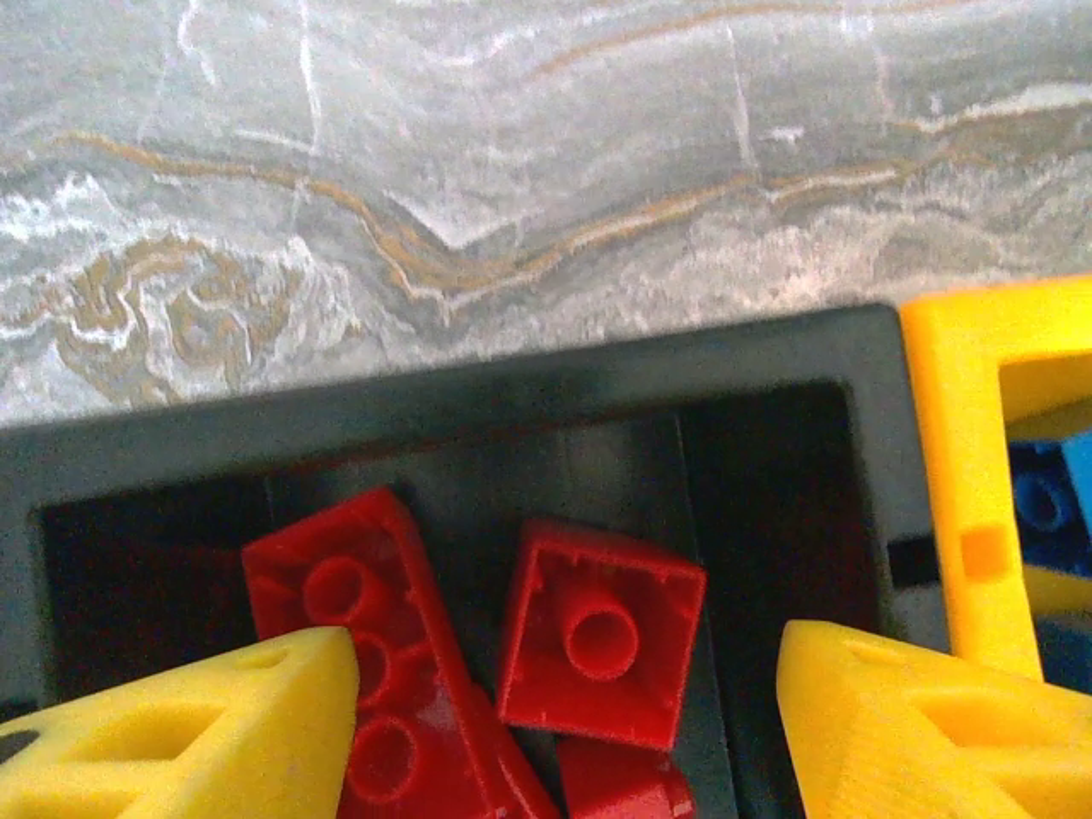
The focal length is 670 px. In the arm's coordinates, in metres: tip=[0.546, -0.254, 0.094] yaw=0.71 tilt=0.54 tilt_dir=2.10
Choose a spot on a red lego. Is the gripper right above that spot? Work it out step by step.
Red lego: at (611, 780)
Going straight down, the gripper lands at: (542, 604)
Error right in the image ~ 0.014 m
Error up in the image ~ -0.034 m
Image right, in the arm's axes = (cos(yaw), sin(yaw)) = (cos(0.71), sin(0.71)) = (0.758, 0.652)
Image up, in the arm's axes = (-sin(yaw), cos(yaw)) = (-0.652, 0.758)
Move = error right * image right + error up * image up = 0.014 * (0.758, 0.652) + (-0.034) * (-0.652, 0.758) = (0.033, -0.017) m
Target = tip + move = (0.546, -0.254) + (0.033, -0.017) = (0.579, -0.271) m
Distance to move = sqrt(0.033**2 + (-0.017)**2) = 0.037 m
Lined up (within 0.02 m)? 0.037 >= 0.02, so no
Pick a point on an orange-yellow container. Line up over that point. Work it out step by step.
Orange-yellow container: at (999, 357)
Going straight down, the gripper lands at: (542, 604)
Error right in the image ~ 0.057 m
Error up in the image ~ 0.042 m
Image right, in the arm's axes = (cos(yaw), sin(yaw)) = (cos(0.71), sin(0.71)) = (0.758, 0.652)
Image up, in the arm's axes = (-sin(yaw), cos(yaw)) = (-0.652, 0.758)
Move = error right * image right + error up * image up = 0.057 * (0.758, 0.652) + 0.042 * (-0.652, 0.758) = (0.016, 0.069) m
Target = tip + move = (0.546, -0.254) + (0.016, 0.069) = (0.562, -0.185) m
Distance to move = sqrt(0.016**2 + 0.069**2) = 0.071 m
Already lined up (within 0.02 m)? 0.071 >= 0.02, so no
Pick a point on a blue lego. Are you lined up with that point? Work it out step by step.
Blue lego: at (1063, 635)
Going straight down, the gripper lands at: (542, 604)
Error right in the image ~ 0.112 m
Error up in the image ~ -0.009 m
Image right, in the arm's axes = (cos(yaw), sin(yaw)) = (cos(0.71), sin(0.71)) = (0.758, 0.652)
Image up, in the arm's axes = (-sin(yaw), cos(yaw)) = (-0.652, 0.758)
Move = error right * image right + error up * image up = 0.112 * (0.758, 0.652) + (-0.009) * (-0.652, 0.758) = (0.091, 0.066) m
Target = tip + move = (0.546, -0.254) + (0.091, 0.066) = (0.637, -0.188) m
Distance to move = sqrt(0.091**2 + 0.066**2) = 0.112 m
Lined up (within 0.02 m)? 0.112 >= 0.02, so no
